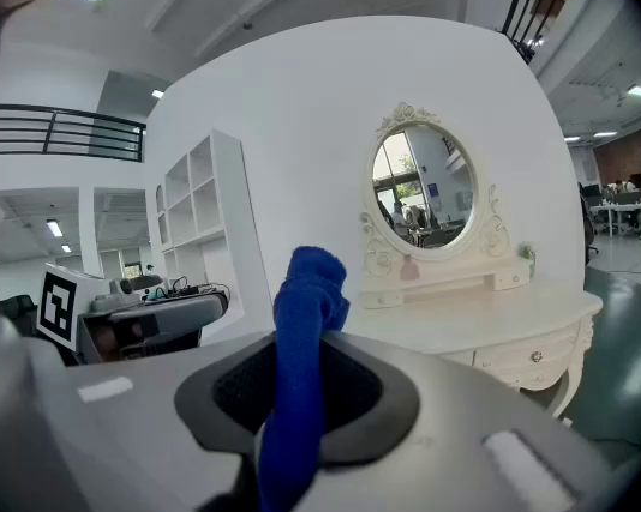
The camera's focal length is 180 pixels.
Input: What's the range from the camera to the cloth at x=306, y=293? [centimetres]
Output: The depth is 9.3 centimetres.
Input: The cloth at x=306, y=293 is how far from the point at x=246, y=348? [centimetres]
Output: Best guess: 4.0 centimetres.
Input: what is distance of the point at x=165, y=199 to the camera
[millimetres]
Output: That's 1113 millimetres.
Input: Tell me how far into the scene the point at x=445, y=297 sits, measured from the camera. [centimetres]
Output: I'd estimate 68.0 centimetres.
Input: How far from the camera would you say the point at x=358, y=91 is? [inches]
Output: The point at x=358, y=91 sits about 28.5 inches away.
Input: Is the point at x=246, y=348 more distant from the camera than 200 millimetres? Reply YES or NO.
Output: NO.
